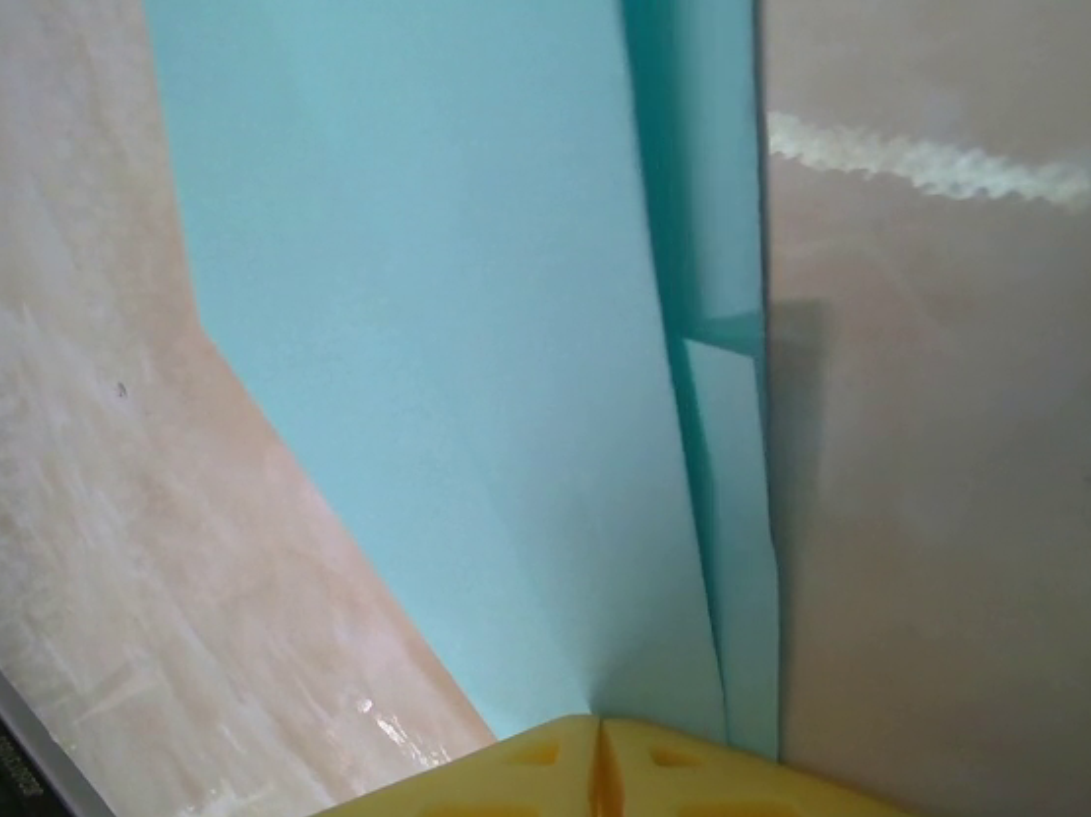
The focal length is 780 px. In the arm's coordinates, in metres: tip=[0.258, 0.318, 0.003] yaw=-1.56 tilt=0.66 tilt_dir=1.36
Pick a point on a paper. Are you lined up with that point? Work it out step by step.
Paper: at (405, 162)
Spot straight below the gripper: (615, 751)
Error right in the picture ≈ -0.024 m
Error up in the picture ≈ 0.067 m
Picture right, in the arm's axes = (cos(yaw), sin(yaw)) = (cos(-1.56), sin(-1.56)) = (0.011, -1.000)
Picture up, in the arm's axes = (-sin(yaw), cos(yaw)) = (1.000, 0.011)
Move = error right × picture right + error up × picture up = -0.024 × (0.011, -1.000) + 0.067 × (1.000, 0.011) = (0.067, 0.025) m
Goal = tip + move = (0.258, 0.318) + (0.067, 0.025) = (0.325, 0.343) m
Distance to move = √(0.067² + 0.025²) = 0.072 m
Lined up (within 0.02 m)? 0.072 ≥ 0.02, so no
